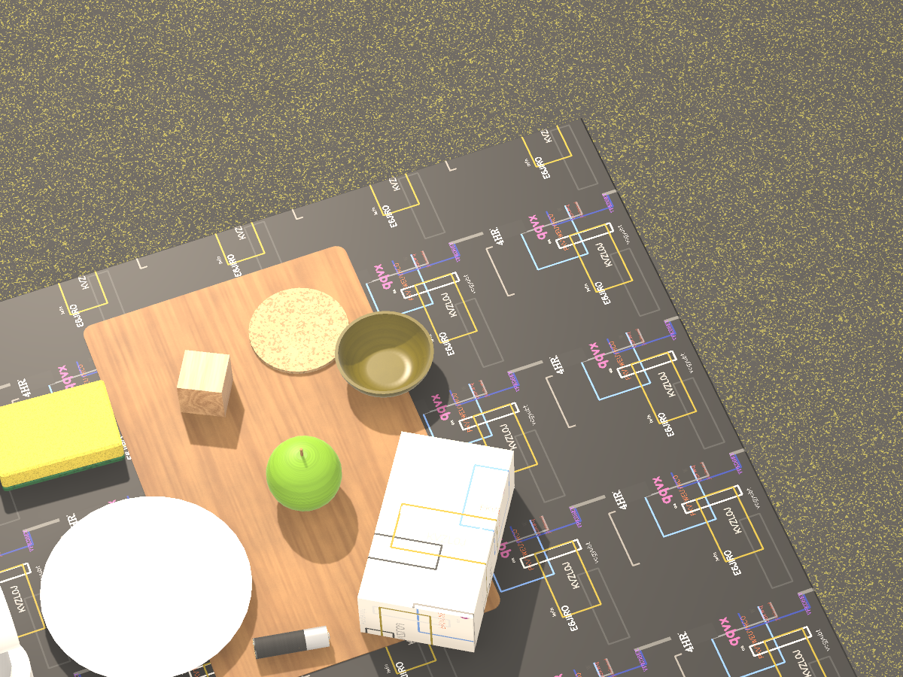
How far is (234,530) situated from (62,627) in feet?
0.59

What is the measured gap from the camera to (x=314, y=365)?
3.29 m

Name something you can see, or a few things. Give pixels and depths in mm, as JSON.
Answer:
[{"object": "plate", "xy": [146, 588], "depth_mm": 3170}, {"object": "bowl", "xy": [384, 353], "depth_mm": 3299}]

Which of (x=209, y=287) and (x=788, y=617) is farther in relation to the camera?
(x=209, y=287)

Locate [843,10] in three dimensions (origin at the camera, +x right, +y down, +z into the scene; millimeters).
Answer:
(465, -390, 4288)

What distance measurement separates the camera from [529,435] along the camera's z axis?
3253 millimetres

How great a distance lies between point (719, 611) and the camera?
10.328 ft

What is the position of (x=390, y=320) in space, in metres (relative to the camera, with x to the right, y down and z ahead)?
(-0.055, -0.017, 3.296)

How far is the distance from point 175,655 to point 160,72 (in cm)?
128.5

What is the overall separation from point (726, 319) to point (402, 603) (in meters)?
1.05

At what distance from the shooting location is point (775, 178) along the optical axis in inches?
163.58

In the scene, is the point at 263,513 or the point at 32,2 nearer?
the point at 263,513

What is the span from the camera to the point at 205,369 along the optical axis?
3.25 meters

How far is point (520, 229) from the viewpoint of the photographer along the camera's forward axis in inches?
132.99

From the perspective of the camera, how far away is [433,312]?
332.9 cm

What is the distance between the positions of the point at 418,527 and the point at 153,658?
25.5cm

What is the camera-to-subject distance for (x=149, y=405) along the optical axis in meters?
3.28

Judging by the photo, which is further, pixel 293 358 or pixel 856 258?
pixel 856 258
